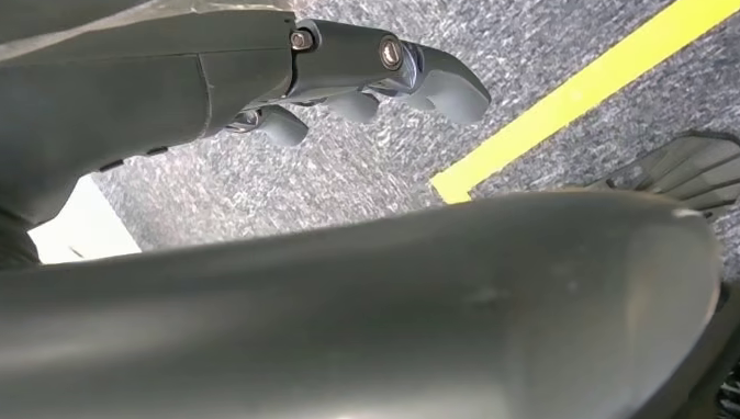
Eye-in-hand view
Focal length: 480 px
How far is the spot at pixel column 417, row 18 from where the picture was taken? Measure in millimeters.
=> 729
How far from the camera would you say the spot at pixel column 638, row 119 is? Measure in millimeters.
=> 623
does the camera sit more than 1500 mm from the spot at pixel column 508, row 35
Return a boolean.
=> False
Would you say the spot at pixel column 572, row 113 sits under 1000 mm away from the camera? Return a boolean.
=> True
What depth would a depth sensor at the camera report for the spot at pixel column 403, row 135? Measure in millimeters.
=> 821
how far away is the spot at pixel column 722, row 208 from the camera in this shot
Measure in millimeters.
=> 593
